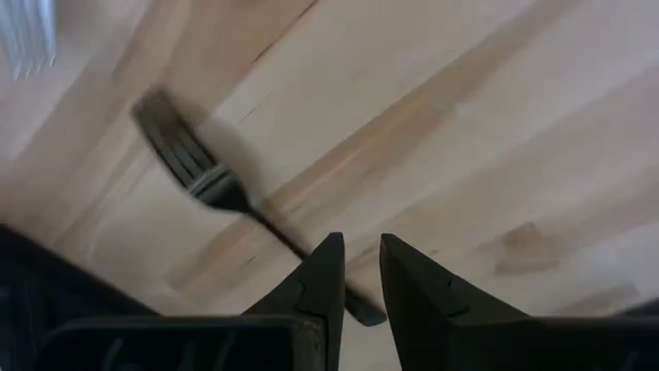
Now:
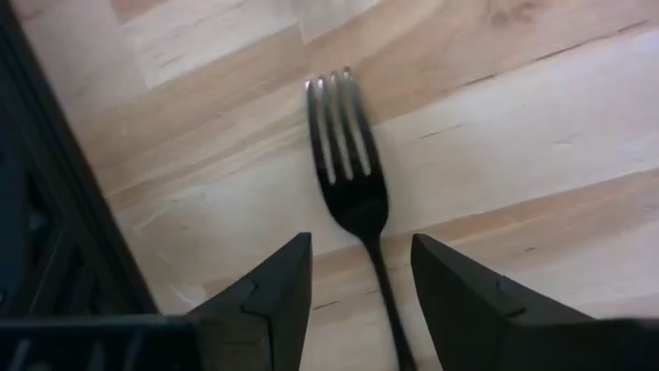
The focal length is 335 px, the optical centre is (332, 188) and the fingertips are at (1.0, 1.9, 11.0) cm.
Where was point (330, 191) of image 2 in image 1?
[192, 186]
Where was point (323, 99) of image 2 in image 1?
[150, 118]
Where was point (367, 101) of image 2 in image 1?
[184, 104]
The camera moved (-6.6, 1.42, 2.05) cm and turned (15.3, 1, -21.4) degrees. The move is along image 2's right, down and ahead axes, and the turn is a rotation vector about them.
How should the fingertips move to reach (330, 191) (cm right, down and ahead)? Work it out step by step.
Same point in image 1: (192, 186)
Lens distortion: small
With the camera's turn undone = (192, 186) rotated by (-15.3, -1, 21.4) degrees = (177, 221)
Parallax in x = 177 - 330 = -153 px
Pixels from centre = 177 - 332 = -155 px
Depth = (focal length * move right - pixels from centre * move ahead) / parallax = (335 * (-6.6) - (-155) * 2.05) / (-153) = (-2211 - (-317.75)) / (-153) = -1893.25 / (-153) = 12.4 cm
Right of the camera = (x - centre x) * depth / focal length = (330 - 332) * 12.4 / 335 = -0.1 cm
Down from the camera = (y - centre y) * depth / focal length = (191 - 188) * 12.4 / 335 = 0.1 cm
Offset = (right, down, depth) - fingertips = (-0.1, 0.1, 12.4) - (1.0, 1.9, 11.0) = (-1.1, -1.8, 1.4) cm
Between the fingers? no
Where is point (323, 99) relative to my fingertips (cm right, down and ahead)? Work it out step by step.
Same point in image 1: (150, 118)
Lens distortion: small
With the camera's turn undone = (150, 118) rotated by (-15.3, -1, 21.4) degrees = (171, 146)
Parallax in x = 171 - 323 = -152 px
Pixels from centre = 171 - 332 = -161 px
Depth = (focal length * move right - pixels from centre * move ahead) / parallax = (335 * (-6.6) - (-161) * 2.05) / (-152) = (-2211 - (-330.05)) / (-152) = -1880.95 / (-152) = 12.4 cm
Right of the camera = (x - centre x) * depth / focal length = (323 - 332) * 12.4 / 335 = -0.3 cm
Down from the camera = (y - centre y) * depth / focal length = (99 - 188) * 12.4 / 335 = -3.3 cm
Offset = (right, down, depth) - fingertips = (-0.3, -3.3, 12.4) - (1.0, 1.9, 11.0) = (-1.3, -5.2, 1.4) cm
Between the fingers? no
